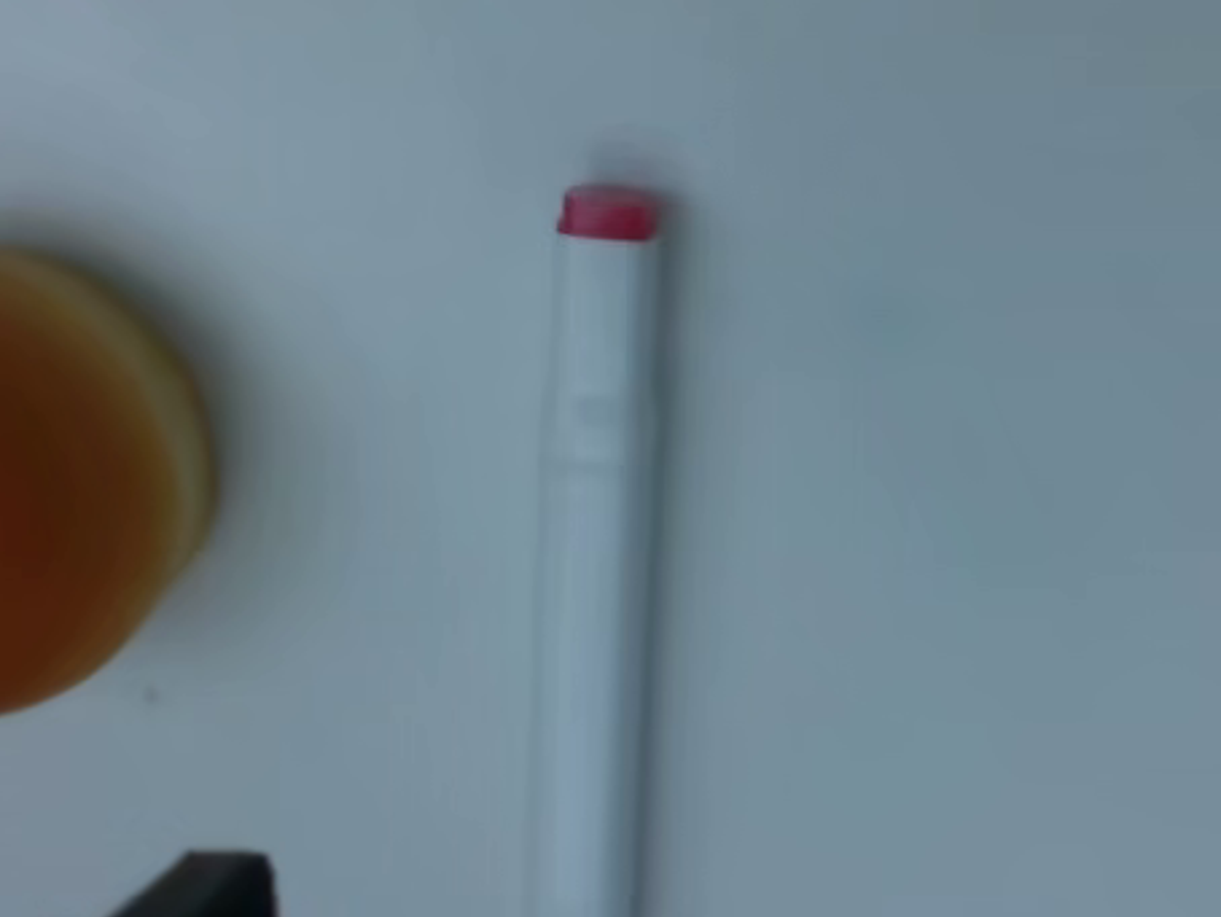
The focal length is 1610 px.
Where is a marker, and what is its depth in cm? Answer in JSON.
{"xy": [590, 673], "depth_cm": 24.1}
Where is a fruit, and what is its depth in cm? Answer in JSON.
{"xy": [1, 474], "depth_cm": 20.3}
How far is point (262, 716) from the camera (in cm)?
26.3
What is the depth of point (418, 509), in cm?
24.8
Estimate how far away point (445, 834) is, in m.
0.27
